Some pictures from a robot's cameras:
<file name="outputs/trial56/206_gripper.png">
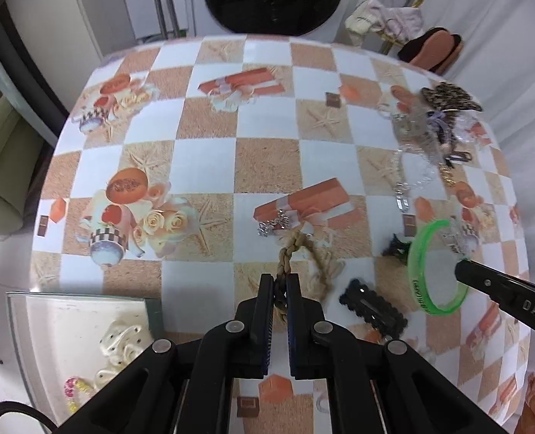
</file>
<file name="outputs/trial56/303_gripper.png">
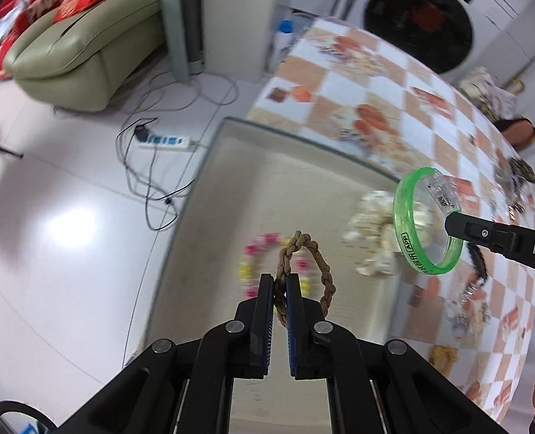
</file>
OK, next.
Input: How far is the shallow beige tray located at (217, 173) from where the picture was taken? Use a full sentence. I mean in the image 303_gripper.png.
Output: The image puts the shallow beige tray located at (217, 173) at a depth of 0.232 m.
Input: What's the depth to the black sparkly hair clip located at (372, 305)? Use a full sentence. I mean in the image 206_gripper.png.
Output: The black sparkly hair clip located at (372, 305) sits 0.193 m from the camera.
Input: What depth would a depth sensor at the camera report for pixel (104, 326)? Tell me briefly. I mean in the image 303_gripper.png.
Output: Pixel (104, 326) is at a depth of 0.646 m.
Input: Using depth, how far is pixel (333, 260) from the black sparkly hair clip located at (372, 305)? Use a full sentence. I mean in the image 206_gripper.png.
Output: The direct distance between pixel (333, 260) and the black sparkly hair clip located at (372, 305) works out to 0.058 m.
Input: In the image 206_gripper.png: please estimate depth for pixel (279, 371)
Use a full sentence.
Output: The estimated depth of pixel (279, 371) from the camera is 0.176 m.
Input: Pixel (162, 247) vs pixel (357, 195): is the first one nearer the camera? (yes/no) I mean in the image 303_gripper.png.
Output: No
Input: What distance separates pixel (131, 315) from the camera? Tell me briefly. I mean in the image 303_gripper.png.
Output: The image puts pixel (131, 315) at a depth of 0.676 m.
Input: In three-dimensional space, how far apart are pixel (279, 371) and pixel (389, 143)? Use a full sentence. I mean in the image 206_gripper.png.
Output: A string stretched from pixel (279, 371) to pixel (389, 143) would measure 0.280 m.
